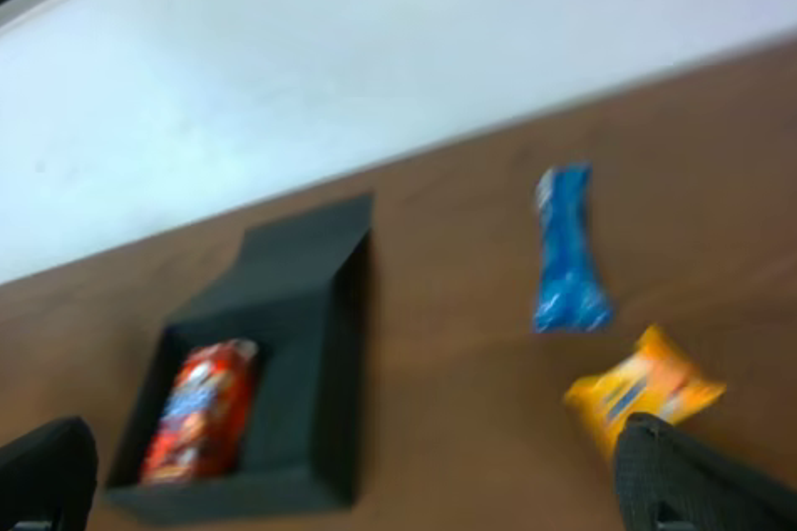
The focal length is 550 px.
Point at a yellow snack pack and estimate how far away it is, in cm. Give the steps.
Pixel: (655, 384)
Edge pixels: (591, 429), (686, 361)
Apparent size = √((686 - 591)² + (429 - 361)²) = 117 px
Actual size ≈ 9.0 cm
Distance from the camera = focal length × actual size / apparent size = 550 × 9.0 / 117 = 42.3 cm
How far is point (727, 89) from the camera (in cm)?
58.8
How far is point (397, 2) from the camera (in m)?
0.632
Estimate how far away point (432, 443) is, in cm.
43.7
